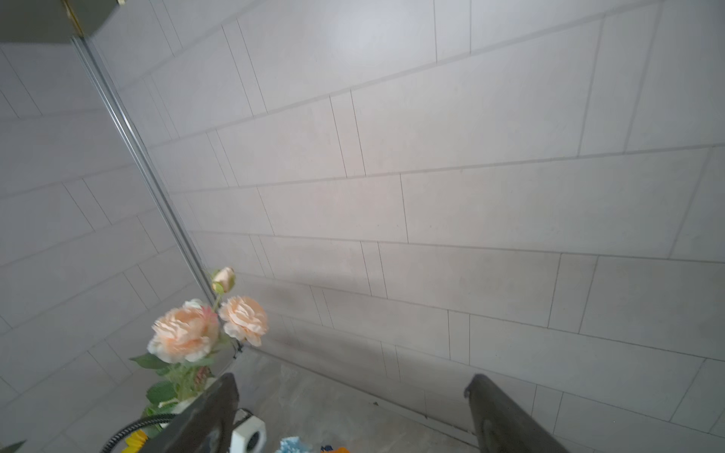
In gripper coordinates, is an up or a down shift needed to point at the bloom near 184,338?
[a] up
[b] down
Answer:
b
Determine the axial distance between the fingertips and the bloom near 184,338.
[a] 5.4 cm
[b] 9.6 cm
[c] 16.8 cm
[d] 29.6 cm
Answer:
c
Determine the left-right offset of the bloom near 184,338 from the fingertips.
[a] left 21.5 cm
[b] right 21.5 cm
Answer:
a
